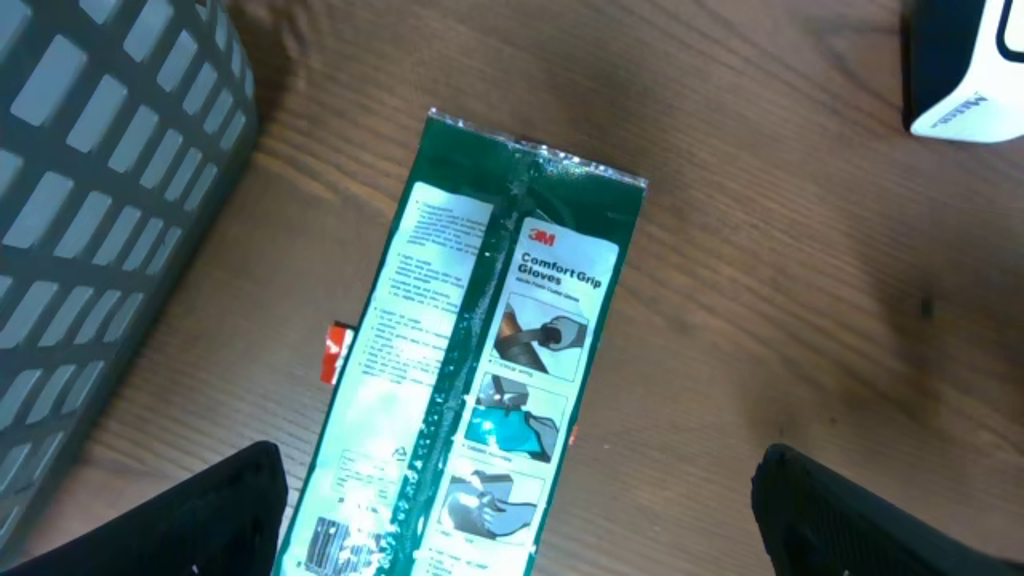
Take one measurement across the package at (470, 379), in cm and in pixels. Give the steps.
Real size ≈ 13.3 cm
Edges: (354, 341), (576, 415)
Apparent size = √((576 - 354)² + (415 - 341)²) = 234 px
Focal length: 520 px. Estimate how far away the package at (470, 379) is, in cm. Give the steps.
Distance from the camera = focal length × real size / apparent size = 520 × 13.3 / 234 = 29.6 cm
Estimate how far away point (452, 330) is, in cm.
29.6
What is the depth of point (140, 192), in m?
0.227
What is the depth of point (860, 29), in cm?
38.2
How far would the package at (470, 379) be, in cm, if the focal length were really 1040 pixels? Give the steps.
Distance from the camera = focal length × real size / apparent size = 1040 × 13.3 / 234 = 59.1 cm
